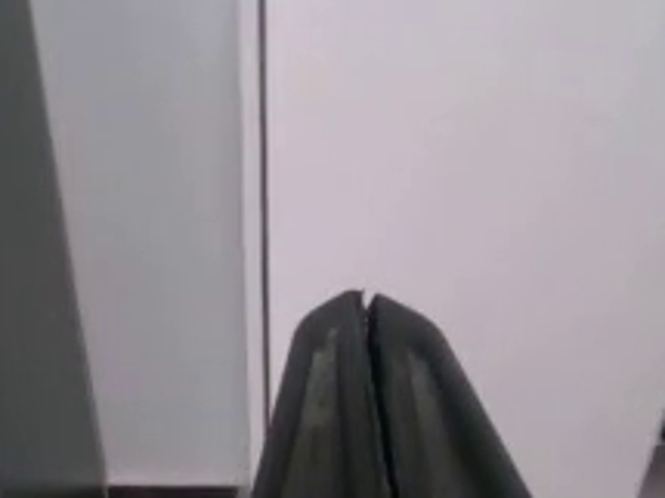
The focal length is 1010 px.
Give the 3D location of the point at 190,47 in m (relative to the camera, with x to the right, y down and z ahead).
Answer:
(-0.106, -0.147, 0.768)

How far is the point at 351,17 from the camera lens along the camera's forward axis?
0.483 m

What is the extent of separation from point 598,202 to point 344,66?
153 millimetres

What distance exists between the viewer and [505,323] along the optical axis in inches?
22.90

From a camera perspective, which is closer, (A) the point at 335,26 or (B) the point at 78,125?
(A) the point at 335,26

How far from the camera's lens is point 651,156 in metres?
0.527

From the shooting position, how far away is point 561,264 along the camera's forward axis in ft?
1.843

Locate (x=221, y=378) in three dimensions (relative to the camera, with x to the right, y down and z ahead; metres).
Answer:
(-0.106, 0.123, 0.944)

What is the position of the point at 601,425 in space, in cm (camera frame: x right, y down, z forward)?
(16.7, 11.0, 62.8)

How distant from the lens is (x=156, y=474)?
1.010 metres

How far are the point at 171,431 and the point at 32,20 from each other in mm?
416

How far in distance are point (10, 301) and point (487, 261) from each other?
33.4cm

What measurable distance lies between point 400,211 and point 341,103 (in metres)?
0.069

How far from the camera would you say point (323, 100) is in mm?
506

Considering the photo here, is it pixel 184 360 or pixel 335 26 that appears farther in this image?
pixel 184 360

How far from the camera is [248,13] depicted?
0.476m

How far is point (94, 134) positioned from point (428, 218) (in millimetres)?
358

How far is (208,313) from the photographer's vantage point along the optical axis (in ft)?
2.949

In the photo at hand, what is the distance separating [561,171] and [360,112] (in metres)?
0.108

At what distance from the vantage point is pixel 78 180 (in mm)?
822
